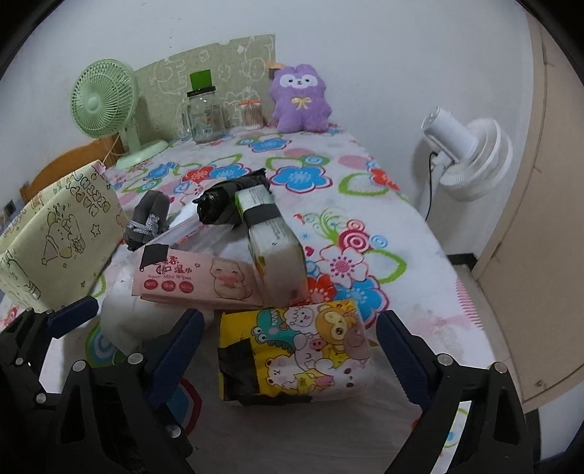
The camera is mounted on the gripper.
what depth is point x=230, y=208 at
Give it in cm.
Approximately 15.9 centimeters
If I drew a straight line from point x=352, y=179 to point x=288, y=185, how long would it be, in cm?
Approximately 8.4 centimeters
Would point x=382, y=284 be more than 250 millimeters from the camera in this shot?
No
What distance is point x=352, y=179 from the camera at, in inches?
Approximately 10.7 inches
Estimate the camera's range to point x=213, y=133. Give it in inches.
Approximately 18.3 inches
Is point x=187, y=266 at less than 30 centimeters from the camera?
Yes
